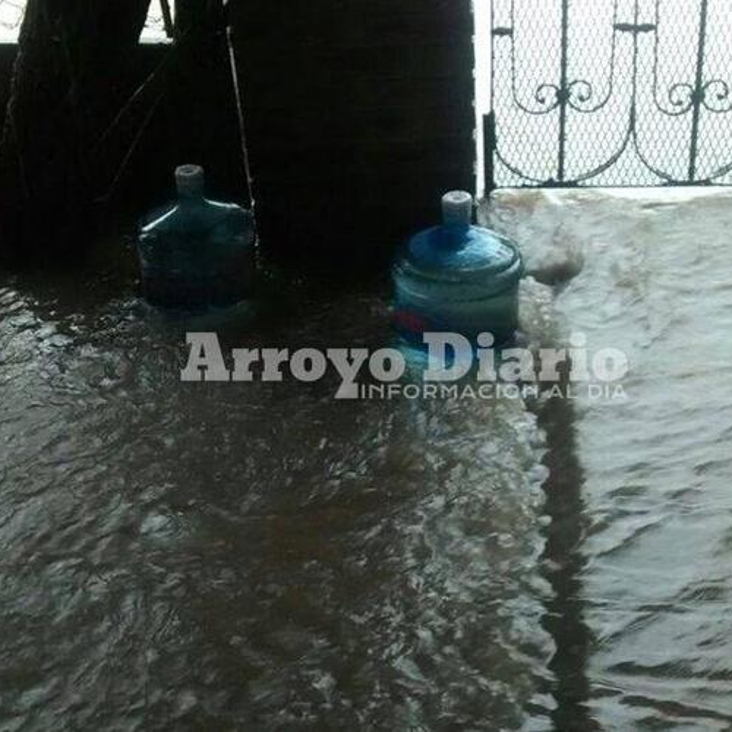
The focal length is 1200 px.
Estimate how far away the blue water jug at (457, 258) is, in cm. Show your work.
Endpoints: (463, 191), (463, 336)
Real size ≈ 26.4 cm
Apparent size = 336 - 191 = 145 px
Depth = focal length * real size / apparent size = 1200 * 26.4 / 145 = 218.5 cm
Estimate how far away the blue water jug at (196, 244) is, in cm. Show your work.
Endpoints: (190, 163), (190, 309)
Real size ≈ 28.6 cm
Apparent size = 309 - 163 = 146 px
Depth = focal length * real size / apparent size = 1200 * 28.6 / 146 = 235.1 cm
